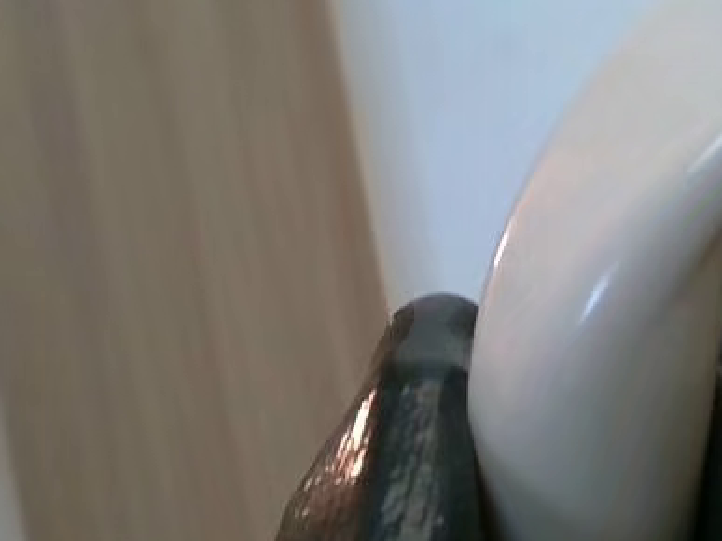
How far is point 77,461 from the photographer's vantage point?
0.837 m

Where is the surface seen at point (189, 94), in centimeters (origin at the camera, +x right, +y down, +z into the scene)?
(-18.6, -19.3, 86.4)

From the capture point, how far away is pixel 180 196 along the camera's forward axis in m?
0.857

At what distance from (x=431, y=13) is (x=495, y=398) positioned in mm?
838

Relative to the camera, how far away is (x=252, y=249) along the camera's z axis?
0.876 meters

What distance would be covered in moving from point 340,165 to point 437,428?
2.919ft

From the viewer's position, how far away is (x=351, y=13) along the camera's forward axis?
926 mm

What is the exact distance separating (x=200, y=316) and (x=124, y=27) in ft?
1.058

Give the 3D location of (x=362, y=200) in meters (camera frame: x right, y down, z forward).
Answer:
(0.004, -0.087, 0.944)

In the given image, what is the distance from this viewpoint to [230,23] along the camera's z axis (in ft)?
2.890

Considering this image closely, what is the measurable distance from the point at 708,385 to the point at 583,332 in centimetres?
1.2

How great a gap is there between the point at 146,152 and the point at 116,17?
14.7 centimetres

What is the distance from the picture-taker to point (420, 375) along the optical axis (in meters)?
0.064

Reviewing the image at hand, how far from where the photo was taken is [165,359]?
2.800 ft

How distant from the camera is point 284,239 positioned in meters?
0.892

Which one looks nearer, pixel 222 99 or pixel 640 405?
pixel 640 405

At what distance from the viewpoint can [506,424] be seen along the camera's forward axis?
58 millimetres

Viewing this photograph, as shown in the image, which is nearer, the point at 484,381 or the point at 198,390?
the point at 484,381

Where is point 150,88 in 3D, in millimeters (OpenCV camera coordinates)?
(-226, -197, 859)

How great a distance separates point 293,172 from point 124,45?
0.729 ft
